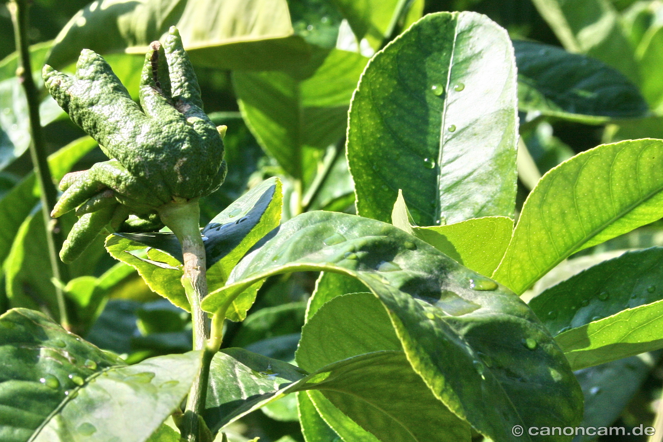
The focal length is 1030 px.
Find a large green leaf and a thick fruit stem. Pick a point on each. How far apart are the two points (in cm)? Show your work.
Large green leaf: pixel (437, 123), depth: about 43.3 cm
Thick fruit stem: pixel (194, 294), depth: about 34.9 cm
Offset across the image: about 11.2 cm
Depth offset = 43.3 - 34.9 = 8.4 cm
Distance = sqrt(offset across the image^2 + depth offset^2) = sqrt(11.2^2 + 8.4^2) = 14.0 cm
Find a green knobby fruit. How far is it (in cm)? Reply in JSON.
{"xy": [137, 143], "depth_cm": 33.6}
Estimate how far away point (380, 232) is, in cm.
33.1
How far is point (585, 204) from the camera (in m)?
0.399
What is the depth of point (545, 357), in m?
0.322
